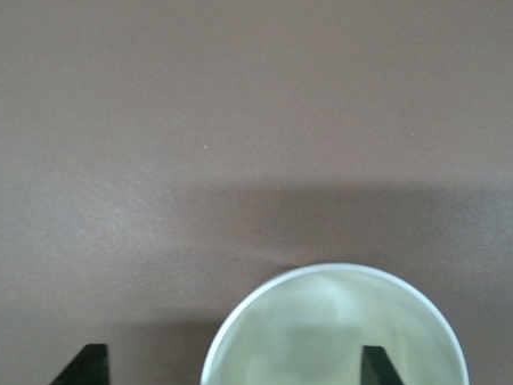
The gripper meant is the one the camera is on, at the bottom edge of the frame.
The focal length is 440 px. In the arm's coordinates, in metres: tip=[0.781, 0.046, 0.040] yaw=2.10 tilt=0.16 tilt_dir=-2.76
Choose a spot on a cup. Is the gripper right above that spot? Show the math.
Cup: pixel (279, 378)
Spot straight below the gripper: (237, 348)
Error right in the image ≈ 0.018 m
Error up in the image ≈ -0.015 m
Image right, in the arm's axes = (cos(yaw), sin(yaw)) = (cos(2.10), sin(2.10)) = (-0.505, 0.863)
Image up, in the arm's axes = (-sin(yaw), cos(yaw)) = (-0.863, -0.505)
Move = error right × image right + error up × image up = 0.018 × (-0.505, 0.863) + (-0.015) × (-0.863, -0.505) = (0.004, 0.023) m
Goal = tip + move = (0.781, 0.046) + (0.004, 0.023) = (0.785, 0.069) m
Length of the move = √(0.004² + 0.023²) = 0.023 m
Lined up (within 0.02 m)? 0.023 ≥ 0.02, so no
